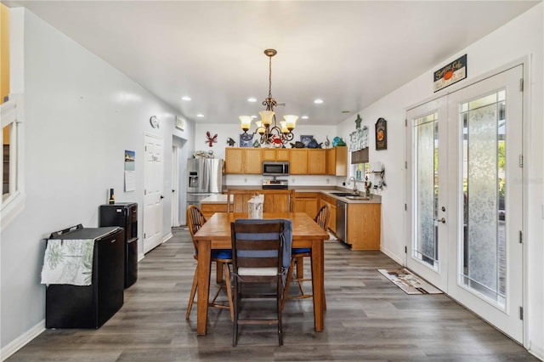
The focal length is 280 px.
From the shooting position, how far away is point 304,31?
2506 millimetres

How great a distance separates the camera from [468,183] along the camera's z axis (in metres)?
2.83

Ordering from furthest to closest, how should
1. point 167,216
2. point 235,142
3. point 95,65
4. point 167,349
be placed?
point 235,142 → point 167,216 → point 95,65 → point 167,349

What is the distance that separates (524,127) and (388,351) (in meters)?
2.03

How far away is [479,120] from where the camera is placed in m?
2.68

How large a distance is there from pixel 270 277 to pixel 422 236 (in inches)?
96.6

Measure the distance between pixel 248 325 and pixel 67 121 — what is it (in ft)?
8.31

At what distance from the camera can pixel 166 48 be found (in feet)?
9.49

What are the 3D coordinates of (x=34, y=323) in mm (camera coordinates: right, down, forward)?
(-1938, 1162, 2291)

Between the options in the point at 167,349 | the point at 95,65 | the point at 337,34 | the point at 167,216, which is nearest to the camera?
the point at 167,349

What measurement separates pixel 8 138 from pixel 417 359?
3.66 meters

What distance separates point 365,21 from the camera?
233 centimetres

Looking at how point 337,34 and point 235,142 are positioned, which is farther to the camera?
point 235,142

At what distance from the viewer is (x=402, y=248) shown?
4.13 metres

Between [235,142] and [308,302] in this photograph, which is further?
[235,142]

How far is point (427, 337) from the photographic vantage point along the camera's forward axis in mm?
2332

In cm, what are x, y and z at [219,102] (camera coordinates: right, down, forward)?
(-94, -142, 507)

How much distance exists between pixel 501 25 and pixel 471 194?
1509 mm

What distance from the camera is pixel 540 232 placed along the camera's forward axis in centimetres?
210

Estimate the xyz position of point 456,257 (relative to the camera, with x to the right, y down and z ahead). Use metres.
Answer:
(1.95, 0.80, 2.97)

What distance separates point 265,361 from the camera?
79.2 inches

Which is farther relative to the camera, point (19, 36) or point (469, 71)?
point (469, 71)

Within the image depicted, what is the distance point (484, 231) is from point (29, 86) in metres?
4.14
